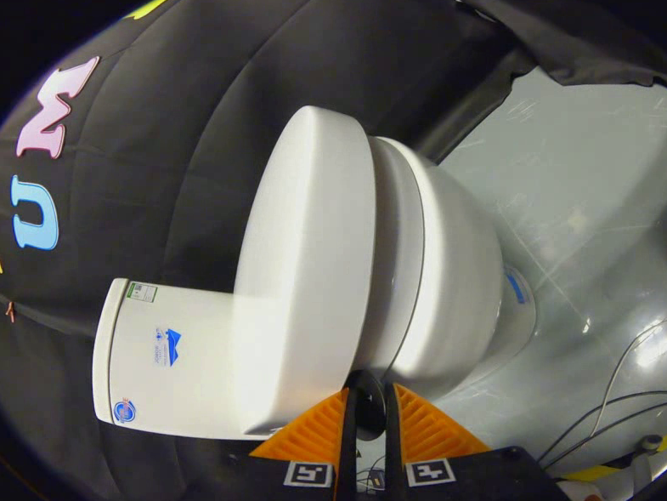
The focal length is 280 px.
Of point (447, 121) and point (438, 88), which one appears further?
point (447, 121)

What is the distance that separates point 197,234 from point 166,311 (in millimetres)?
326

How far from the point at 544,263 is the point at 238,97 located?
73.7 centimetres

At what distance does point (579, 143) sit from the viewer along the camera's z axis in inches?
13.99

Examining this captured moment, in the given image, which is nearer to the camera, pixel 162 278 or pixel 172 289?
pixel 172 289

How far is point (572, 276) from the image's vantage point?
13.49 inches

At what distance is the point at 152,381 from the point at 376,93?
0.821 meters

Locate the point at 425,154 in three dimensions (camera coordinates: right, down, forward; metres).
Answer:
(0.237, -0.304, 0.685)

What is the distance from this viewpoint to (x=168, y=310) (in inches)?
18.86

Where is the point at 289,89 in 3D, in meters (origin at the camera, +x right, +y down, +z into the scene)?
(-0.113, -0.416, 0.523)

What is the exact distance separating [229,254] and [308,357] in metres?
0.755

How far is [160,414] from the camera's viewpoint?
32.0 centimetres

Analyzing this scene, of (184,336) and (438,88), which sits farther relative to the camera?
(438,88)

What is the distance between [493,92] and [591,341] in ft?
2.339

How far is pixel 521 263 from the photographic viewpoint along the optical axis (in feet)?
1.441

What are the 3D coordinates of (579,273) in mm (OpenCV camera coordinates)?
(410, 31, 332)

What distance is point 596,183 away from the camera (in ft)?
1.055

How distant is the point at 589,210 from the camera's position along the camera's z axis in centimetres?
33.4

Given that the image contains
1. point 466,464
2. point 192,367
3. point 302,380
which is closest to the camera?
point 466,464

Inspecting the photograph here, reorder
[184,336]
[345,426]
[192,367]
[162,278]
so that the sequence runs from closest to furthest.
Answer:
1. [345,426]
2. [192,367]
3. [184,336]
4. [162,278]

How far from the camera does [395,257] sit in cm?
14.8

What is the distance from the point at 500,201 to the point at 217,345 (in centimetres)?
66.3

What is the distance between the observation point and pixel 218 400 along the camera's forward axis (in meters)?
0.388
